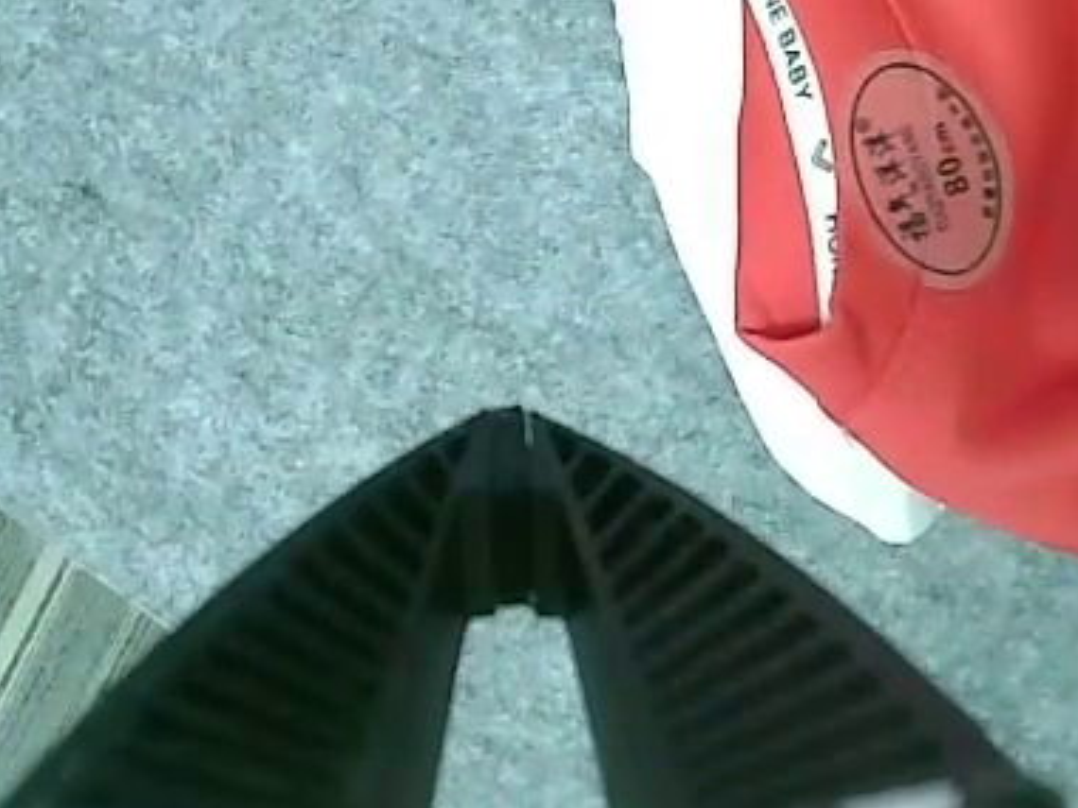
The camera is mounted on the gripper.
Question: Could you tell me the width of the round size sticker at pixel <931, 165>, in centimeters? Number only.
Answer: 2.3

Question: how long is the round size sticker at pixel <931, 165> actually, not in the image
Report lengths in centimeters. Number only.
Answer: 3.4

